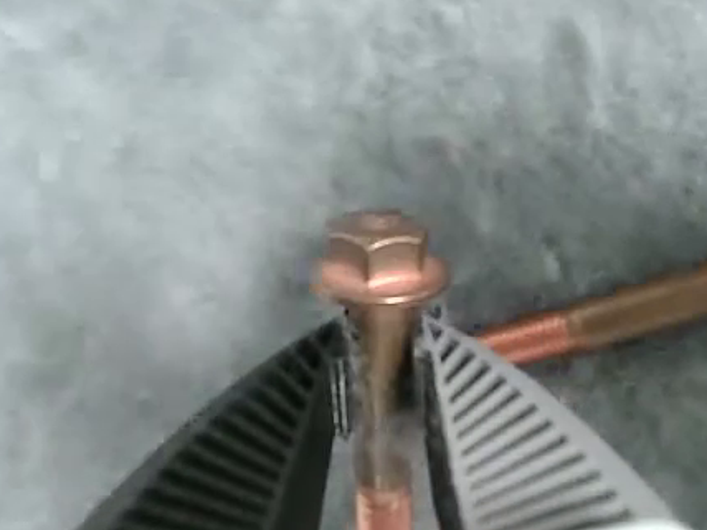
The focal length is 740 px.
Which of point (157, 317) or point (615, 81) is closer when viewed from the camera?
point (615, 81)

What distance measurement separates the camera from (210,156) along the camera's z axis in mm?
175

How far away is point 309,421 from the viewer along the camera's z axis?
11.0cm

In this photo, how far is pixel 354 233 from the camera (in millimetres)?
130

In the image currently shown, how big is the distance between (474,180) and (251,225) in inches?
2.10

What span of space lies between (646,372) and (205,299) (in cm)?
10.0

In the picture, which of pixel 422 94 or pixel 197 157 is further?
pixel 197 157

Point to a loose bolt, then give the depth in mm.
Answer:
(651, 304), 138 mm

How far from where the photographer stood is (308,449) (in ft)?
0.353

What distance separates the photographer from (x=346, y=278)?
0.130 m

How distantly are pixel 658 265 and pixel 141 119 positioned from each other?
0.399ft

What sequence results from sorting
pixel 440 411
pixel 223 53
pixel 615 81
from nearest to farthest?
pixel 440 411
pixel 615 81
pixel 223 53

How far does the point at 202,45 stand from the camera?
0.173 metres

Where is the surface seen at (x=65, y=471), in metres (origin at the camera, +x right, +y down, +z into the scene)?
(-0.074, 0.053, 0.200)

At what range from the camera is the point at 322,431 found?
11.7 cm

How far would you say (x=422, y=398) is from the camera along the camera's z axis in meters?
0.126

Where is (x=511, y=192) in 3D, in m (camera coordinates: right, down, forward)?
(0.033, -0.015, 0.151)

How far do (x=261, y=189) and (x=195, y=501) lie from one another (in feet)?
0.301
